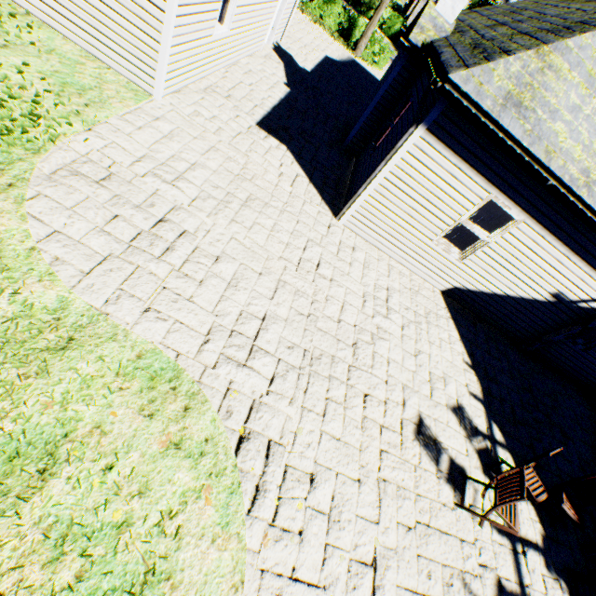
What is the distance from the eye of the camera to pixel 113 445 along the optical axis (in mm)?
3074

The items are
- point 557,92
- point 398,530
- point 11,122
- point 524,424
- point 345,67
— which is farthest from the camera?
point 345,67

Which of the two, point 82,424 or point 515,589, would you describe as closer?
point 82,424

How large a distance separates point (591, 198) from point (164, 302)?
7.89 m

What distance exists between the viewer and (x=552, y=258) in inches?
272

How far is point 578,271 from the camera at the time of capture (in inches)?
275

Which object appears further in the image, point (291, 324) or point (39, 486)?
point (291, 324)

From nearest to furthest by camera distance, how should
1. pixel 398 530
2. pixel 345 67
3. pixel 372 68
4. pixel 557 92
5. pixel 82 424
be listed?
pixel 82 424 < pixel 398 530 < pixel 557 92 < pixel 345 67 < pixel 372 68

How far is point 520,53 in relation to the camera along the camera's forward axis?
5.17 metres

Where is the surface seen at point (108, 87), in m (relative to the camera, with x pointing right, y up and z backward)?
(-3.74, 4.16, -5.88)

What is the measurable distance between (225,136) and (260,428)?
21.2 feet

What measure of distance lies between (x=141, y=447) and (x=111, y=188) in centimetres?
385

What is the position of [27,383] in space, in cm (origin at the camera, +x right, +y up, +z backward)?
(-267, -84, -294)

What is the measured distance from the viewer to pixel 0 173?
395 cm

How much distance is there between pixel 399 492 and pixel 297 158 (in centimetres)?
785

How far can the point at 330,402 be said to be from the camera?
4648 millimetres

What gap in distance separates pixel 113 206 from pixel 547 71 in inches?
305

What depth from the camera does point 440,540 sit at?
4.37 meters

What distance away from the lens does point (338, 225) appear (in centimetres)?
746

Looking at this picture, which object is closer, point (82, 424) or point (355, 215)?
point (82, 424)

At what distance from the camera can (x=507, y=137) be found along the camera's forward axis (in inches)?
209

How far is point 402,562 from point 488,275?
6497 mm

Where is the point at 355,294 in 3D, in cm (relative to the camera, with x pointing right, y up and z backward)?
(122, 7, -637)
